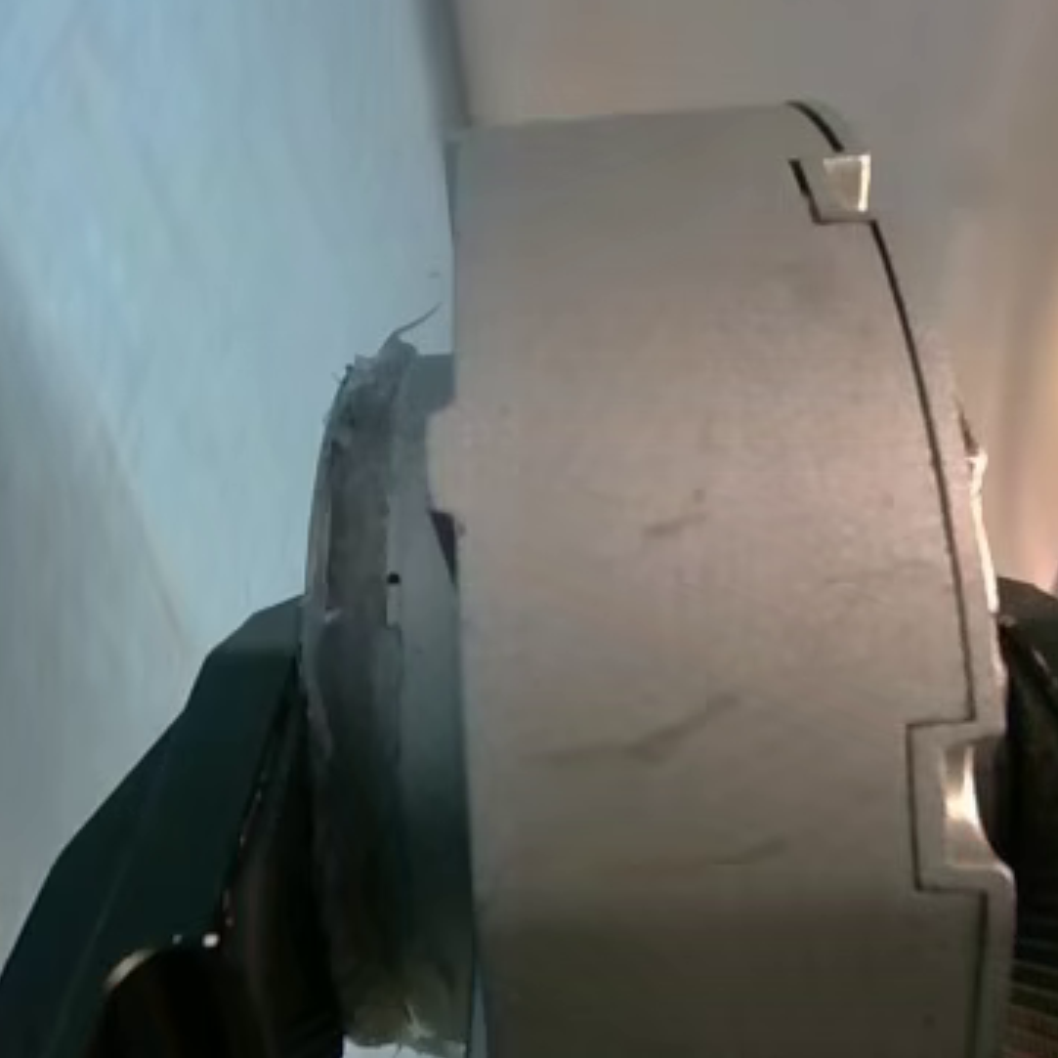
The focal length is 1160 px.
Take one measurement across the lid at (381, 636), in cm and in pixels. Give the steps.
True span ~ 5.0 cm
Edges: (371, 357), (396, 1042)
Span in the image = sqrt((396 - 371)**2 + (1042 - 357)**2) = 685 px
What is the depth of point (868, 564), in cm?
6.9
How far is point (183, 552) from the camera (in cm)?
24.5
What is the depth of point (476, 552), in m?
0.068
